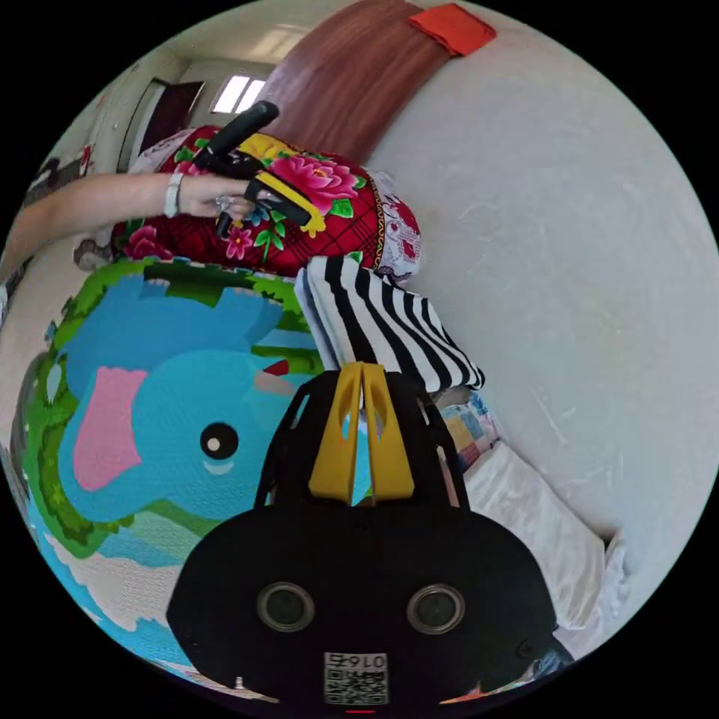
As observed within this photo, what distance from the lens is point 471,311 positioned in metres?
0.549

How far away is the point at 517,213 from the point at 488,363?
438mm

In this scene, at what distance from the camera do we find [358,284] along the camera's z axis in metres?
0.415

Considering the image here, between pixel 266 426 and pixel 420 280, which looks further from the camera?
pixel 420 280

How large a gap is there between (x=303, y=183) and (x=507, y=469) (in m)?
0.807

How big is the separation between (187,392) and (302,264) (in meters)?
0.361

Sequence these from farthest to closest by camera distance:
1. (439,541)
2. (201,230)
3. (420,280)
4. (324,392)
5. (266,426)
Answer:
(420,280) → (201,230) → (266,426) → (324,392) → (439,541)

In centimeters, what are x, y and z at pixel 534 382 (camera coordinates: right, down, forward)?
(42.7, 4.3, 41.8)

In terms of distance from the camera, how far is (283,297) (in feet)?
1.393

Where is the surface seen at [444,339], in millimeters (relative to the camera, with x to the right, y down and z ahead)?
(206, -64, 503)

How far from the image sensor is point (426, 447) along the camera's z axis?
0.234 ft

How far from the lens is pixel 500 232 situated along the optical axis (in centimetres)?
44.6

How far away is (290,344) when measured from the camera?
36.0 centimetres

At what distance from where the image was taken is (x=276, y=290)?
42.8cm

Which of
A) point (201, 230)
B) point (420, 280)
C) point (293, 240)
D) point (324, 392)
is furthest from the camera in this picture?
point (420, 280)

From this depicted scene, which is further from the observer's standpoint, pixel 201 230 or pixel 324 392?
pixel 201 230

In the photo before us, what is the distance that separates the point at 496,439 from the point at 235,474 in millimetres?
573

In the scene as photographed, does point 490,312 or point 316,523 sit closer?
point 316,523

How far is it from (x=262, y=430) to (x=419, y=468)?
0.241m

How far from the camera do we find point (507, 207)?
41.0 centimetres

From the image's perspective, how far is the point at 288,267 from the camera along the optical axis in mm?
437

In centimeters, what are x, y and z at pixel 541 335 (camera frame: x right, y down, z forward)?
(43.6, -7.2, 39.8)

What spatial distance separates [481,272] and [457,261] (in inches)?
3.50
